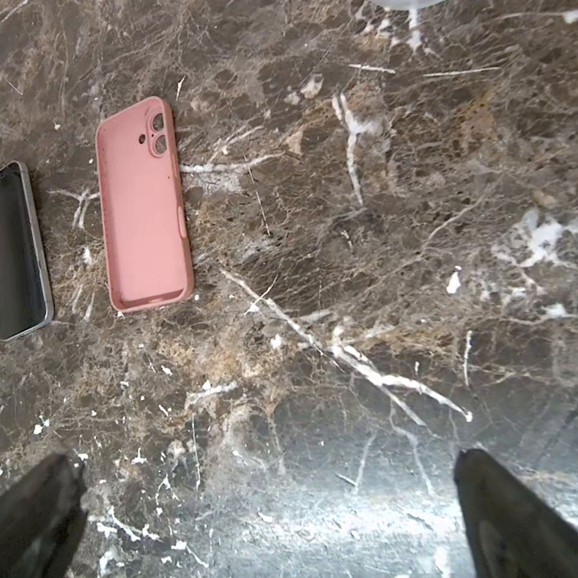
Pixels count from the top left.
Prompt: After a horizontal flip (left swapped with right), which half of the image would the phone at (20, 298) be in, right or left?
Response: right

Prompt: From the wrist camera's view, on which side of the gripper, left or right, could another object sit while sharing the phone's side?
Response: left

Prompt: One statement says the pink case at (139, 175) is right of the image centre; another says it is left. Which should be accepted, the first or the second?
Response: the second

